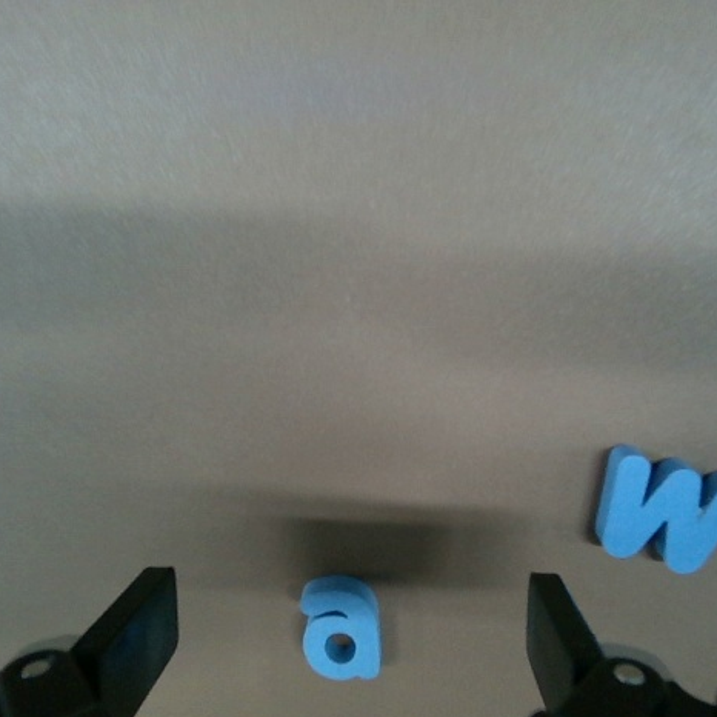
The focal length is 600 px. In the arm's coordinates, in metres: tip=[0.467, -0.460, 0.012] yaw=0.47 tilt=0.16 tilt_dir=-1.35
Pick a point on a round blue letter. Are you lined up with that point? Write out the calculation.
Round blue letter: at (342, 628)
Where the gripper would land: (360, 559)
Error right in the picture ≈ -0.006 m
Error up in the picture ≈ -0.019 m
Picture right, in the arm's axes = (cos(yaw), sin(yaw)) = (cos(0.47), sin(0.47)) = (0.892, 0.453)
Picture up, in the arm's axes = (-sin(yaw), cos(yaw)) = (-0.453, 0.892)
Move = error right × picture right + error up × picture up = -0.006 × (0.892, 0.453) + (-0.019) × (-0.453, 0.892) = (0.003, -0.020) m
Target = tip + move = (0.467, -0.460) + (0.003, -0.020) = (0.470, -0.480) m
Distance to move = √(0.003² + (-0.020)²) = 0.02022 m
Lined up (within 0.02 m)? 0.02022 ≥ 0.02, so no
